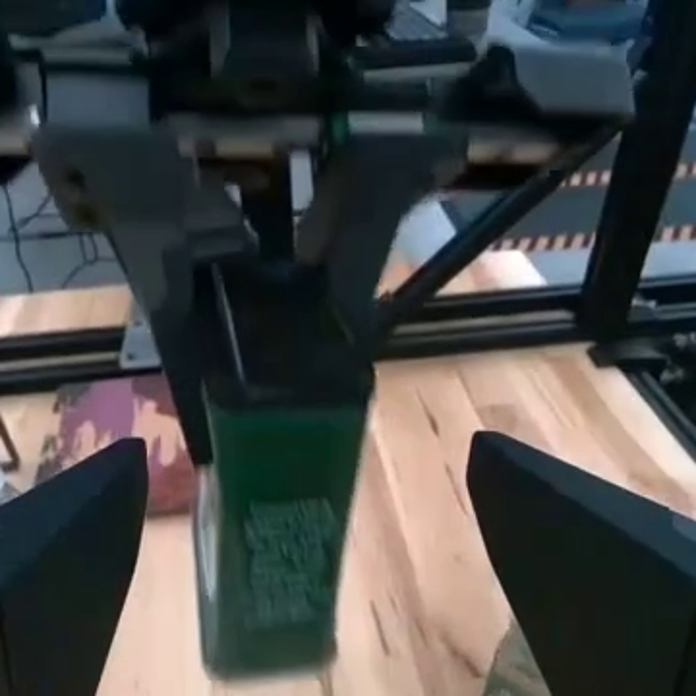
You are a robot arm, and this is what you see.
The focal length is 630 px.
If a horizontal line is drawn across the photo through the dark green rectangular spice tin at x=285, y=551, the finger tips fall above it.
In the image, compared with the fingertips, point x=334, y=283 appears higher.
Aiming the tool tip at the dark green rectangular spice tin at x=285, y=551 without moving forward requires 0.005 m to the left and 0.024 m down.
